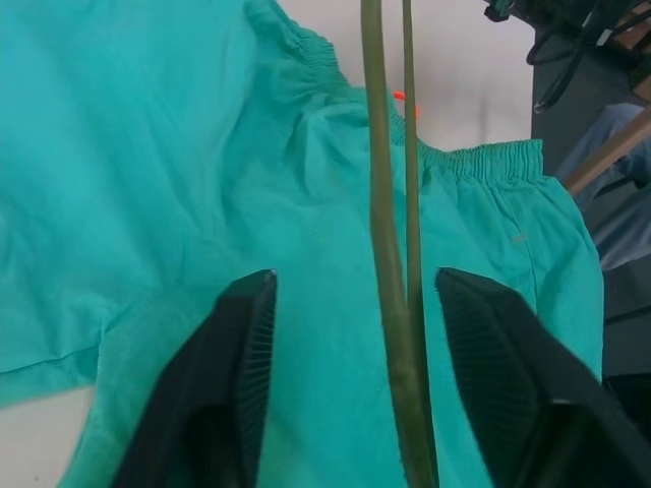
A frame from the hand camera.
Is the spot at pixel (239, 317) in front of the spot at pixel (139, 190), as seen from the camera? Reply YES or NO.
YES
Please report the distance between the lens and the spot at pixel (192, 250). Give it in cm. Just the number.
19.2
What depth would a depth sensor at the camera report for the spot at pixel (407, 455) (cm)? Just the number.
9.2
In this picture, how far from the camera is the spot at pixel (146, 191) (cm)? Just the number.
20.3
